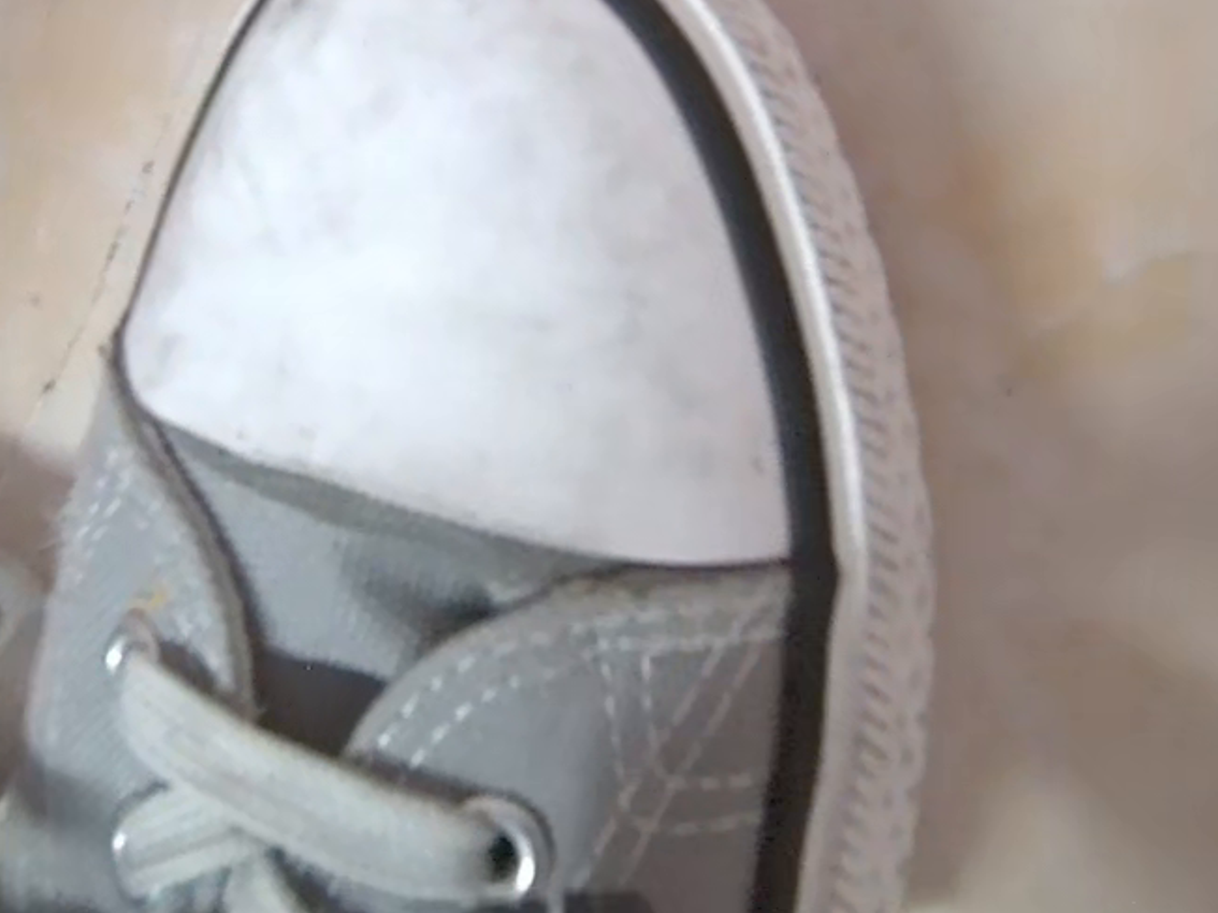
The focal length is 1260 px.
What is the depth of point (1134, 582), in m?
0.122
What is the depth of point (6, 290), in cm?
18.7
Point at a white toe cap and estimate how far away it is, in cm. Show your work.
Pixel: (464, 232)
Opposite edges: (197, 140), (750, 313)
Apparent size = sqrt((750 - 197)^2 + (313 - 140)^2) = 579 px
Actual size ≈ 5.6 cm
Distance = focal length * actual size / apparent size = 1260 * 5.6 / 579 = 12.2 cm
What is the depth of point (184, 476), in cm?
12.0
